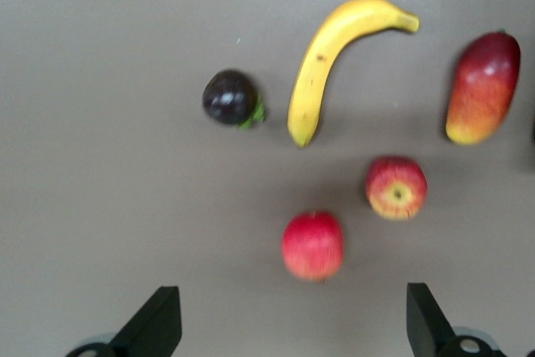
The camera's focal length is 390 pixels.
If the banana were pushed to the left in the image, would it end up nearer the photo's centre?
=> yes
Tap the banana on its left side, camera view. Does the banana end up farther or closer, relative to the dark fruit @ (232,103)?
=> farther
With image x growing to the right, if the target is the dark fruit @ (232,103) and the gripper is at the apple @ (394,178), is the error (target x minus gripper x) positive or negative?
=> negative
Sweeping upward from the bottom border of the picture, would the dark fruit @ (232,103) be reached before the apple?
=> no
